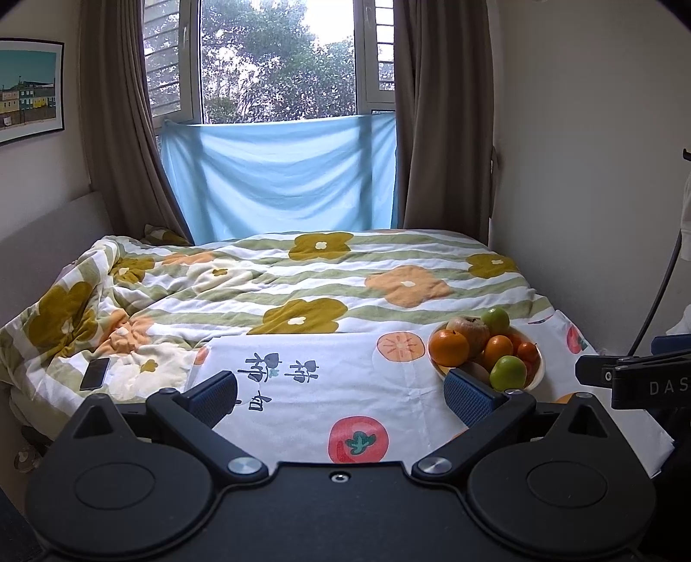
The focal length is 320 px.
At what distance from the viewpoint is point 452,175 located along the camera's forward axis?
152.6cm

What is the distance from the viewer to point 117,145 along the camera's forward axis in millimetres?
1289

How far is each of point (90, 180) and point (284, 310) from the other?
4.771 ft

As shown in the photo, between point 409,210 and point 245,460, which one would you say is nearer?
point 245,460

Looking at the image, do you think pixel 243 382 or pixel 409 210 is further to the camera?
pixel 409 210

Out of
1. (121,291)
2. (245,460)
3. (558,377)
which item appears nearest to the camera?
(245,460)

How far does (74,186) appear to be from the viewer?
117.7 cm

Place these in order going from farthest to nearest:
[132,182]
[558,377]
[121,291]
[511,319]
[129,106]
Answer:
[132,182] → [129,106] → [121,291] → [511,319] → [558,377]

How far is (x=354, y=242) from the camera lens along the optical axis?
1382mm

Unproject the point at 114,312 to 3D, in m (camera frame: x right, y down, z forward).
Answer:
(-0.779, 0.041, 0.916)

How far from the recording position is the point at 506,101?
1.176m

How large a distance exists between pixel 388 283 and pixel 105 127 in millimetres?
1672

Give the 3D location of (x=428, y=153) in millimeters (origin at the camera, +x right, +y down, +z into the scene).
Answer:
(443, -732, 1441)

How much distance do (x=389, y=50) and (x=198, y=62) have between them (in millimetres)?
1033

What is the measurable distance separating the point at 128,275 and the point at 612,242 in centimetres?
178.6

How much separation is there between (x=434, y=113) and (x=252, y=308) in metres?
1.236

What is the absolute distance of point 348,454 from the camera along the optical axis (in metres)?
0.365

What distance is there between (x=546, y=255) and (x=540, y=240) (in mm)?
76

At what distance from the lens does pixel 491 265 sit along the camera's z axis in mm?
1181

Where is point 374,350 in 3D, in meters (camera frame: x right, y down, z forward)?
(0.059, 0.085, 0.538)

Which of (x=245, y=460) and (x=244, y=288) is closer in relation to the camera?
(x=245, y=460)

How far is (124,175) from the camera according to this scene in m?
1.401

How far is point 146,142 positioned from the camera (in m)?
1.319
